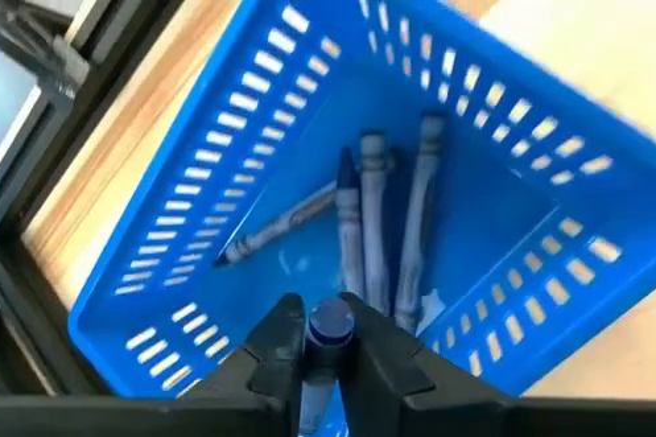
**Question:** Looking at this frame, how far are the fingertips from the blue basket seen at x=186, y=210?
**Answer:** Something like 67 mm.

